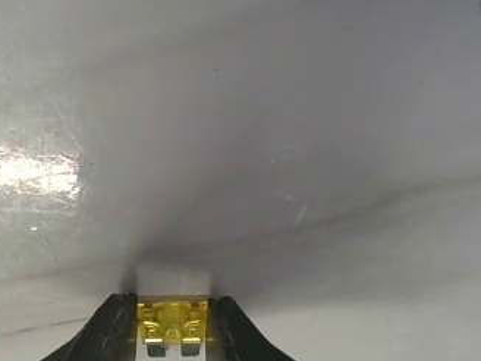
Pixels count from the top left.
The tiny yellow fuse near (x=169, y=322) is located 0.5 cm from the end effector's fingertips.
